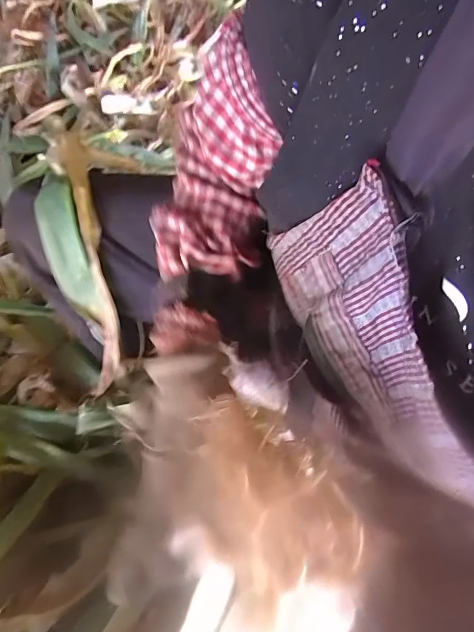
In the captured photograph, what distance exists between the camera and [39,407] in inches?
20.22

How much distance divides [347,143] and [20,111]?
1213mm

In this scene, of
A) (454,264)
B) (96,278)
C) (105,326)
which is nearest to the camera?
(454,264)

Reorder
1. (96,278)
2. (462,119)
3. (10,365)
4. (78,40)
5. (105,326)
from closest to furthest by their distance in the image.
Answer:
(462,119)
(96,278)
(105,326)
(10,365)
(78,40)

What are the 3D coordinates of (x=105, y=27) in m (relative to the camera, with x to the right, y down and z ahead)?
(-0.412, -0.905, 1.236)

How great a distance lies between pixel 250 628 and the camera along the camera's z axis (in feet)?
0.614

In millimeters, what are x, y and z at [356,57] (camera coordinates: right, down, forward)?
(52, -113, 172)

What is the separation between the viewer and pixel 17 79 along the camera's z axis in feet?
3.709

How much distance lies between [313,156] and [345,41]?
55 mm

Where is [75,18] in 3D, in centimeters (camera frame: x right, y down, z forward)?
(-50.5, -93.3, 123.5)

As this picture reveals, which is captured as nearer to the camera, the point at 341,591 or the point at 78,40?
the point at 341,591

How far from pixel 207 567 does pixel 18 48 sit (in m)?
1.448

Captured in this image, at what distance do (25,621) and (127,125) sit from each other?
0.952 metres

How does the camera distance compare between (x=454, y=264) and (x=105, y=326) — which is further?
(x=105, y=326)

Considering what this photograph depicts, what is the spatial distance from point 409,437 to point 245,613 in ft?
0.420

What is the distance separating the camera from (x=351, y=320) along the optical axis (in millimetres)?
232

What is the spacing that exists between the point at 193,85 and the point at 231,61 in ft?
3.064

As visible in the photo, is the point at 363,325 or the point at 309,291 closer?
the point at 363,325

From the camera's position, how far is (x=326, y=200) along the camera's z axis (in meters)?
0.225

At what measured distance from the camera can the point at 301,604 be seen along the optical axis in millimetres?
180

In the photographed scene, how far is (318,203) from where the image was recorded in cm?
23.1

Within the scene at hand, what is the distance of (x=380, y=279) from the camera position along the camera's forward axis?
0.213 m

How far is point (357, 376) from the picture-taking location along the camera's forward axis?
0.245 metres
